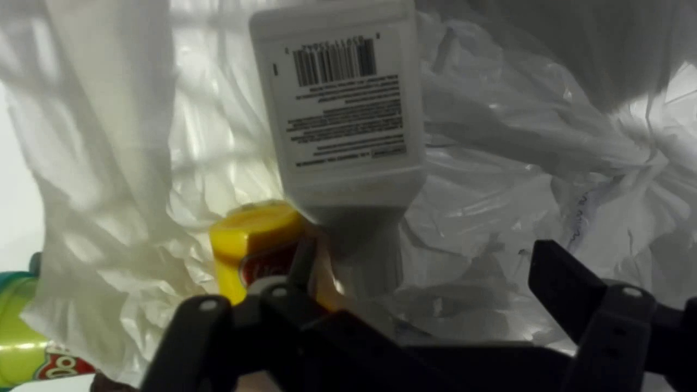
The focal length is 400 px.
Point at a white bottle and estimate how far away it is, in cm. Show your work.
Position in the image: (335, 47)
Opposite edges: (277, 156), (422, 143)
Apparent size = √((422 - 277)² + (156 - 143)²) = 146 px
Real size ≈ 5.1 cm
Depth = focal length · real size / apparent size = 400 · 5.1 / 146 = 14.0 cm
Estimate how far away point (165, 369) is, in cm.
8.5
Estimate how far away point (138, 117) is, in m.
0.163
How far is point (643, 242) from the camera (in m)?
0.187
